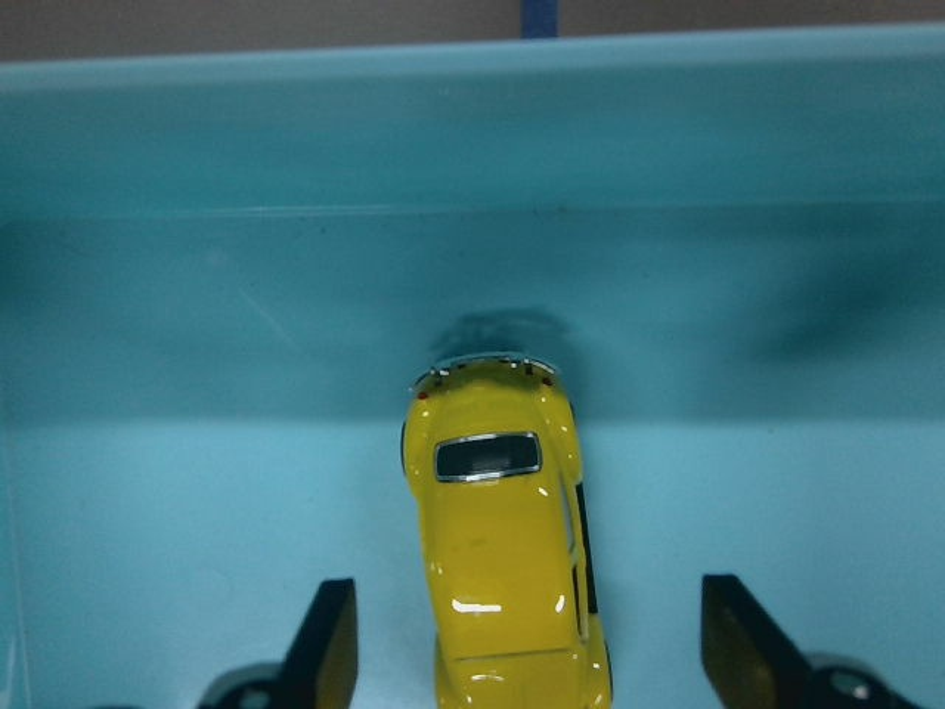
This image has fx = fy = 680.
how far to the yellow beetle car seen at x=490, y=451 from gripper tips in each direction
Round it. Relative to the jaws and in their own frame, the yellow beetle car is 1 cm to the left, 3 cm up and 1 cm forward.
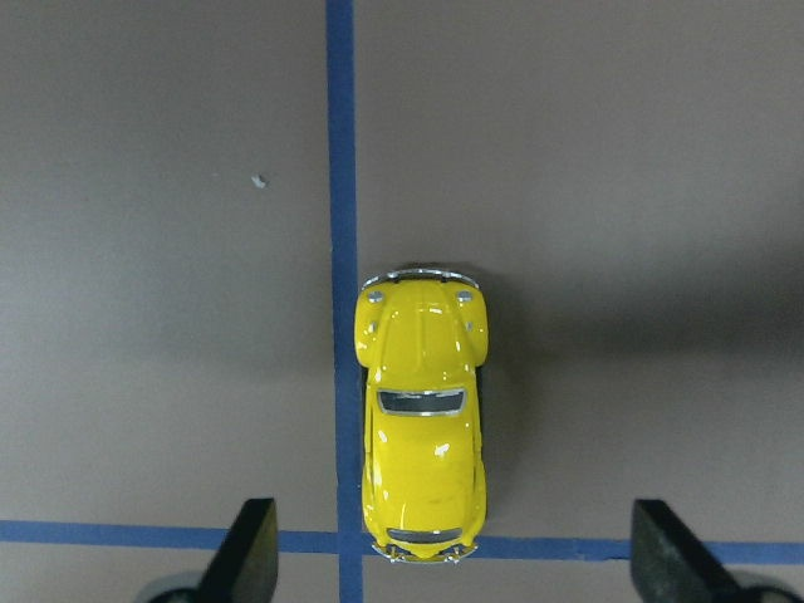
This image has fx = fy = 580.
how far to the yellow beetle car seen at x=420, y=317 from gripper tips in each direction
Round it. Relative to the jaws and in their own frame, the yellow beetle car is 1 cm to the left, 5 cm up and 4 cm forward.
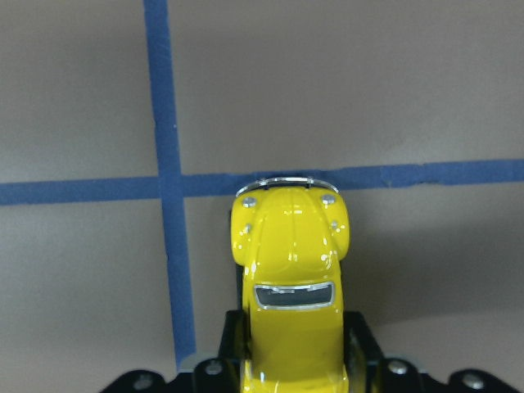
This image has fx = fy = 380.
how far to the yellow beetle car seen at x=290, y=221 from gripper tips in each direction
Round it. Relative to the jaws and in their own frame, the yellow beetle car is 0 cm to the left, 5 cm up and 1 cm back.
